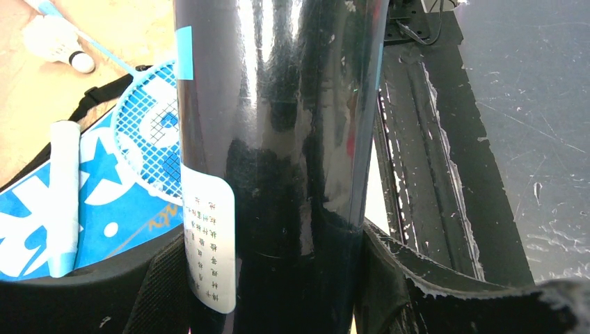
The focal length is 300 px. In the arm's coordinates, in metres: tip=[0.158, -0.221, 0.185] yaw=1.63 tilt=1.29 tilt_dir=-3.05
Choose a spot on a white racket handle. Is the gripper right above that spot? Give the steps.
White racket handle: pixel (64, 129)
Going straight down, the gripper lands at: (283, 220)
Offset right in the picture: about -0.287 m
Offset up in the picture: about 0.156 m
Picture right, in the arm's axes = (cos(yaw), sin(yaw)) = (cos(1.63), sin(1.63)) = (-0.059, 0.998)
Picture up, in the arm's axes = (-sin(yaw), cos(yaw)) = (-0.998, -0.059)
Move = offset right * picture right + offset up * picture up = -0.287 * (-0.059, 0.998) + 0.156 * (-0.998, -0.059) = (-0.139, -0.296) m
Goal = tip + move = (0.158, -0.221) + (-0.139, -0.296) = (0.019, -0.517) m
Length of the move = sqrt((-0.139)^2 + (-0.296)^2) = 0.327 m
Lined up (within 0.02 m)? 0.327 >= 0.02, so no
